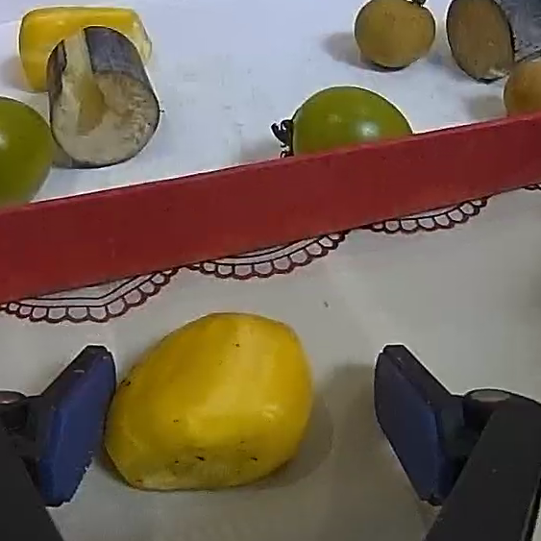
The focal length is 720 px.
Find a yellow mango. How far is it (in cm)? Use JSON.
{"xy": [211, 406], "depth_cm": 13.1}
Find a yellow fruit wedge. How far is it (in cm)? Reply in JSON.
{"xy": [46, 25], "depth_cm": 25.3}
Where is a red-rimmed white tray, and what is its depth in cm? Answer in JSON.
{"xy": [249, 3], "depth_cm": 31.9}
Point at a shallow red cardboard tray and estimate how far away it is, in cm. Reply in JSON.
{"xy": [115, 233], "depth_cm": 18.0}
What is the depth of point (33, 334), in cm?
17.9
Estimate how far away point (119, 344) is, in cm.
17.8
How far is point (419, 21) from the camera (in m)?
0.264
